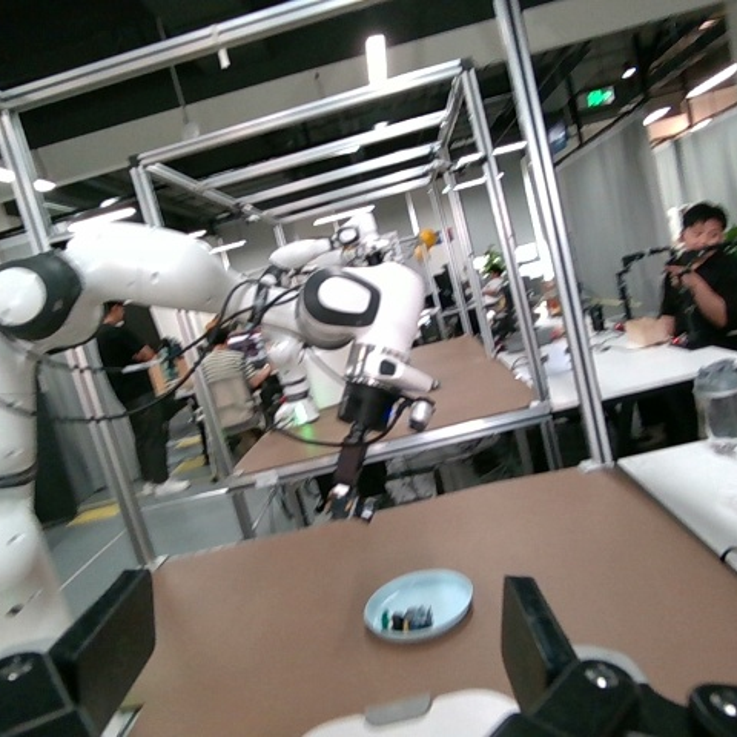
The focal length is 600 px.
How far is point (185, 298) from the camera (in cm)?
80.8
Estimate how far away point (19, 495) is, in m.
0.805
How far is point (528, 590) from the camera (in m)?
0.136
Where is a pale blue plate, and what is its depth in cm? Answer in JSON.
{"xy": [441, 590], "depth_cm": 102.2}
